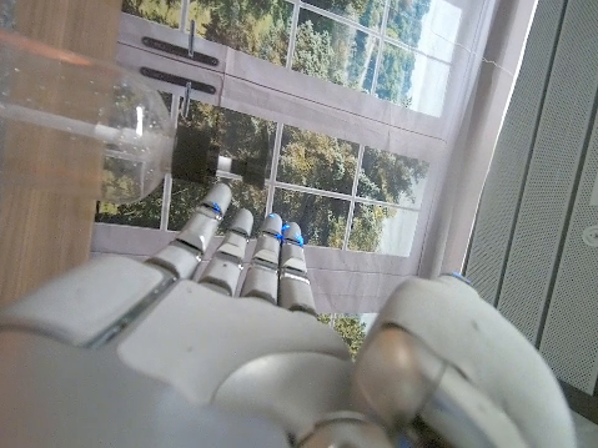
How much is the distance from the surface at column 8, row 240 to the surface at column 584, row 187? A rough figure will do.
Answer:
around 164 centimeters
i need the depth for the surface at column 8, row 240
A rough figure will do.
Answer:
around 29 centimeters
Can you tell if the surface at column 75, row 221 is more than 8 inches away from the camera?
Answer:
yes
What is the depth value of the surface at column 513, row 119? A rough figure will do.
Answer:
around 131 centimeters
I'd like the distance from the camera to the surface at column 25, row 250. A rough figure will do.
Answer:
around 32 centimeters
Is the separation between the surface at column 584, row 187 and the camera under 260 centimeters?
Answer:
yes
